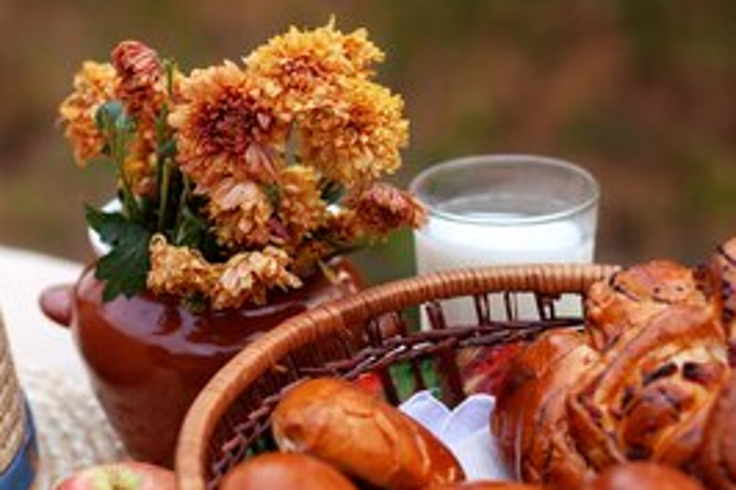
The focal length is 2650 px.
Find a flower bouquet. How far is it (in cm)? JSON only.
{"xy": [222, 211], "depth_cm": 114.5}
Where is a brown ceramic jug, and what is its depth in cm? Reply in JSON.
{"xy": [167, 350], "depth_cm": 118.4}
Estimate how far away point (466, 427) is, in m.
1.162
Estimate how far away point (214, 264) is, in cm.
117.5
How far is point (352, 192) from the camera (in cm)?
118.0
